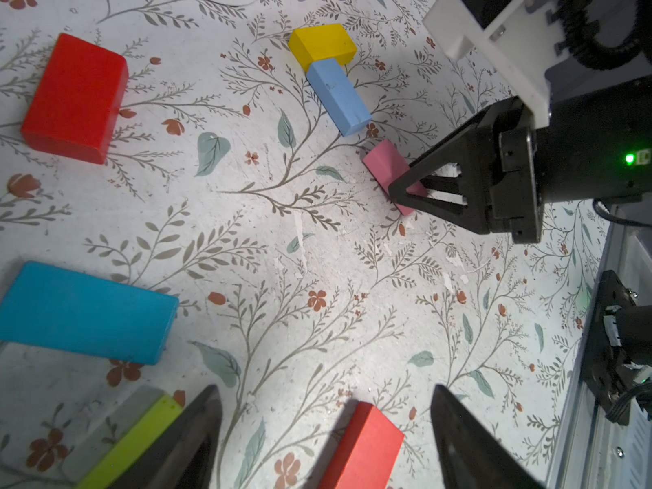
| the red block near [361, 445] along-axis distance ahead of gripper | 0.027 metres. |
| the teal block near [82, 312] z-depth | 0.116 metres. |
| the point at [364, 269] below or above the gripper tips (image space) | Above. |
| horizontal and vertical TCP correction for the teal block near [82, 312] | Left 0.103 metres, up 0.012 metres. |
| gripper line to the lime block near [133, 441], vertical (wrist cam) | Down 0.029 metres. |
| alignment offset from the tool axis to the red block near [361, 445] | Right 0.020 metres, down 0.075 metres. |
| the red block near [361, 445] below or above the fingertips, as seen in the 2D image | Below. |
